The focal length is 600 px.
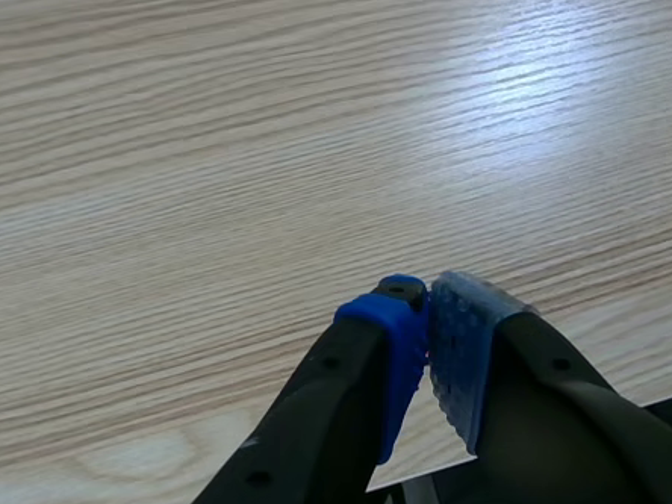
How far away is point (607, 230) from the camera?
0.646 ft

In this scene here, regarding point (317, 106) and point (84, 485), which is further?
point (317, 106)

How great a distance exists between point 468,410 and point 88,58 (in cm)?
19.3

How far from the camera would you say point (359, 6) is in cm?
22.4

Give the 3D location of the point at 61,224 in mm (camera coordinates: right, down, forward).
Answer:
(-93, -9, 210)

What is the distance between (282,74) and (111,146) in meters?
0.07

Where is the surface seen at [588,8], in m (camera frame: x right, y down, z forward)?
(0.094, -0.091, 0.218)

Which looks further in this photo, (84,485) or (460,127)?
(460,127)

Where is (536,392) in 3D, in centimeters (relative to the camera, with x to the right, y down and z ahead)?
(2.9, 2.1, 8.4)

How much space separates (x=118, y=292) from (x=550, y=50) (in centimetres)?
17.5

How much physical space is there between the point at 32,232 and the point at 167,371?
0.224 ft

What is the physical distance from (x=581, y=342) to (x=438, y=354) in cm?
9.3

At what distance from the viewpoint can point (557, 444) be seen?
8.0cm

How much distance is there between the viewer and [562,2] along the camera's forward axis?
220 millimetres

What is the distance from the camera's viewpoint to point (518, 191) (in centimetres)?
20.3

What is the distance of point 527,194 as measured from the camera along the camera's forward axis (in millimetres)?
202

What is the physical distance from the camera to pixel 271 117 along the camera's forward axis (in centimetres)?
21.6

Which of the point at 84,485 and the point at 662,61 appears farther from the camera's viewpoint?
the point at 662,61

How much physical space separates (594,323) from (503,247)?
0.04 m

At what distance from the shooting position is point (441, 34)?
0.22m

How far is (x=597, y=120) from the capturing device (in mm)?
207
